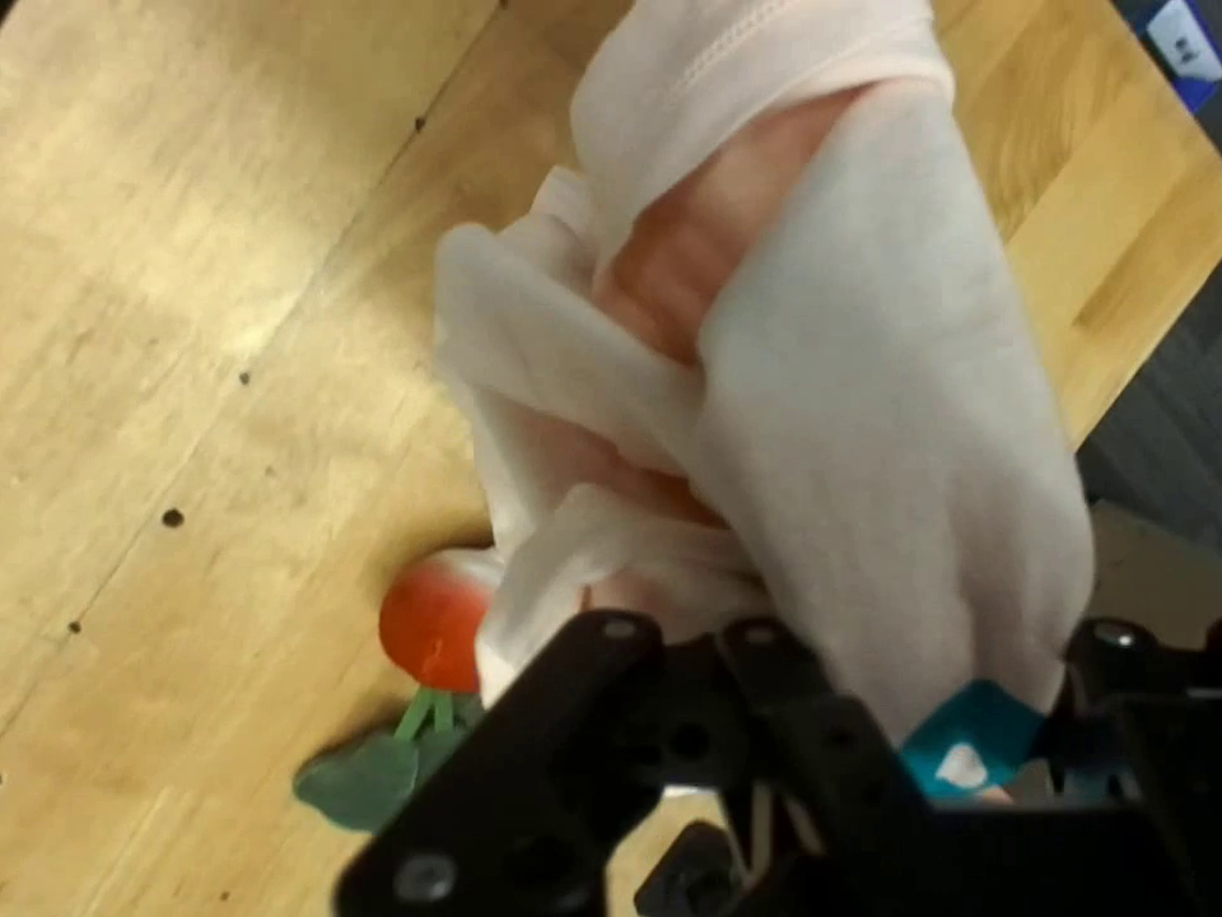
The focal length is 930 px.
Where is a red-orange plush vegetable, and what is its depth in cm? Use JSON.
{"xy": [432, 613], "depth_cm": 47.8}
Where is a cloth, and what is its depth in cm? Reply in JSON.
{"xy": [873, 517], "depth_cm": 13.6}
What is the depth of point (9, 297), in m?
0.400
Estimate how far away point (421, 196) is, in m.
0.444
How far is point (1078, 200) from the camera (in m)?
0.577
